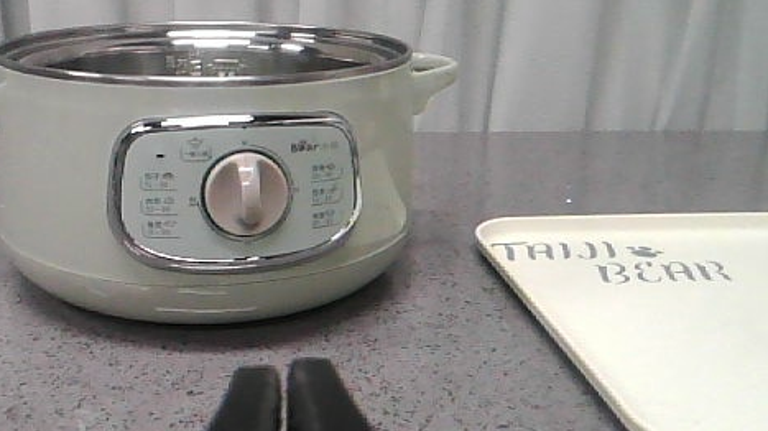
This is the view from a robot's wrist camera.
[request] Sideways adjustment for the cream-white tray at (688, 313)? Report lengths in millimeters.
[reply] 226 mm to the right
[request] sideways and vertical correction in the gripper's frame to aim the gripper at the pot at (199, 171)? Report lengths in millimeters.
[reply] 30 mm to the left and 46 mm down
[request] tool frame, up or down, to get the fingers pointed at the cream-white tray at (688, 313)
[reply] down
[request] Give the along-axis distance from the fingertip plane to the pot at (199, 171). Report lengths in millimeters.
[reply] 248 mm
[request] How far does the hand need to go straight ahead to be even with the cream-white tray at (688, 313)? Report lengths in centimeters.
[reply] 28.5 cm
